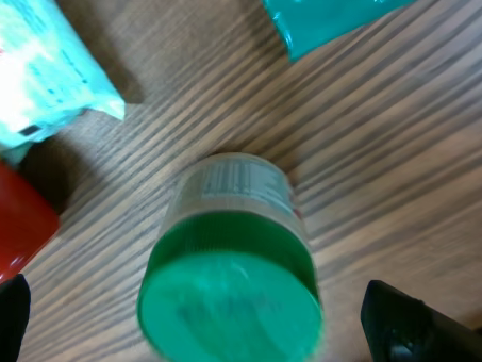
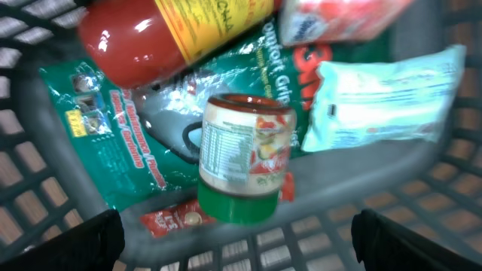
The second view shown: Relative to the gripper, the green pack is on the left.
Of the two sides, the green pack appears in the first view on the right.
